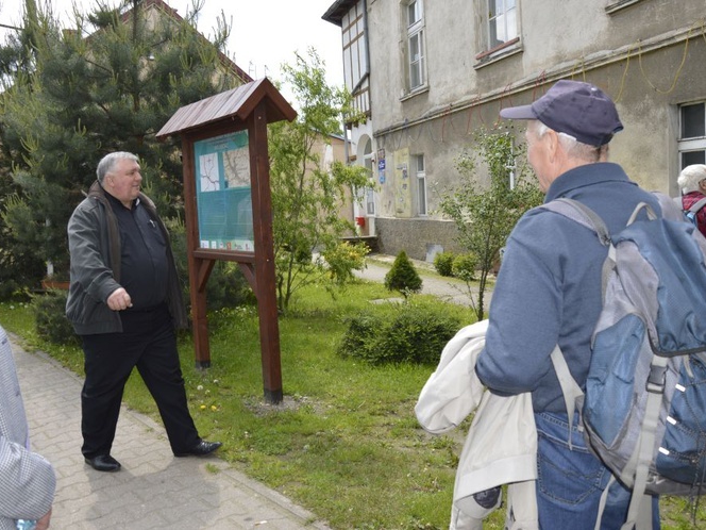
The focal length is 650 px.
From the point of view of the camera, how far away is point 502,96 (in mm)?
12664

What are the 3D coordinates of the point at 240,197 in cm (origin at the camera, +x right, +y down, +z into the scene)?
(-98, -59, 565)

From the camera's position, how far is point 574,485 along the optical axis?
1.96 meters

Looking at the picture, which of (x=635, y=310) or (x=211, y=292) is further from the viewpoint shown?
(x=211, y=292)

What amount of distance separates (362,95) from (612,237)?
1960 centimetres

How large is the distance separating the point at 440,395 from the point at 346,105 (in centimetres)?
772

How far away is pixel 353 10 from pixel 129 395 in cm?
1743

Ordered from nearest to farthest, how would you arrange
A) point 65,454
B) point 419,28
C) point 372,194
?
point 65,454
point 419,28
point 372,194

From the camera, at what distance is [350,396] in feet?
19.1

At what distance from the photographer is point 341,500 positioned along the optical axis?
382 centimetres

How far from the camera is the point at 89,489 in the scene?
4150mm

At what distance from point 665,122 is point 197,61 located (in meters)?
6.45

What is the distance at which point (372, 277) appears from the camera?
14831 millimetres

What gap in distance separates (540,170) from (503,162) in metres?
5.02

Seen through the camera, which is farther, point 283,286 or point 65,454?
point 283,286

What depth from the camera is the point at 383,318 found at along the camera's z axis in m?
7.26

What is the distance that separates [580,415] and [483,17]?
41.8 feet

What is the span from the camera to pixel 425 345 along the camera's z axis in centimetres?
678

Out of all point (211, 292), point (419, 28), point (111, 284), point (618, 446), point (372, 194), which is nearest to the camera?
point (618, 446)

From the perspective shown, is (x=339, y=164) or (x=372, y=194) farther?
(x=372, y=194)

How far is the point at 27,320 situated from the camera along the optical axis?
10732mm

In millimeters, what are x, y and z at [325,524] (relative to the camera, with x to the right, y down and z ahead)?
(-150, 1426, 3588)

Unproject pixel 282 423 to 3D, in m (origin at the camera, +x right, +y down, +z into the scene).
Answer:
(-0.56, 1.26, 5.19)
